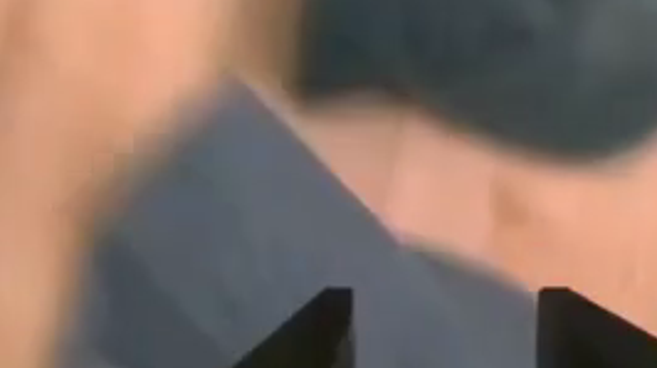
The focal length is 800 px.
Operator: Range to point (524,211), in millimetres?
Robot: Roughly 330mm from the viewpoint.
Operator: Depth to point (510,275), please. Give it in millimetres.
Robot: 323mm, roughly.
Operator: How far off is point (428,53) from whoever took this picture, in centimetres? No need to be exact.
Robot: Depth: 29cm.
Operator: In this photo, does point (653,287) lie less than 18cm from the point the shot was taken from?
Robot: No.
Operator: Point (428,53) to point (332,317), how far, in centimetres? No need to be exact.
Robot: Roughly 21cm in a straight line.
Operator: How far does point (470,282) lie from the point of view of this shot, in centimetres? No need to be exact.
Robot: Somewhere near 31cm.
